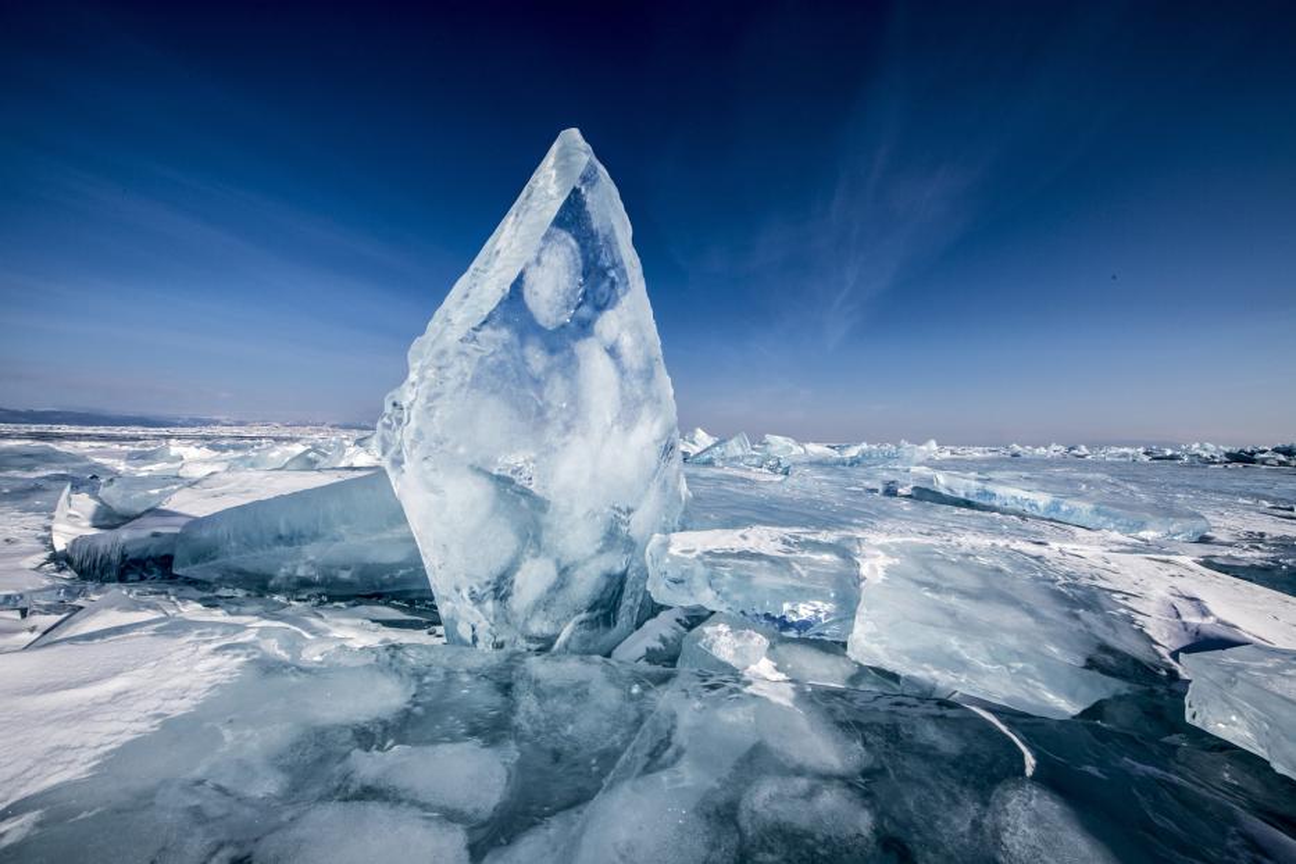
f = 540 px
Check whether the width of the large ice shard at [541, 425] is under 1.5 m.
Yes.

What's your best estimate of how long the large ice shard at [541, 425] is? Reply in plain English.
1.20 m or so.

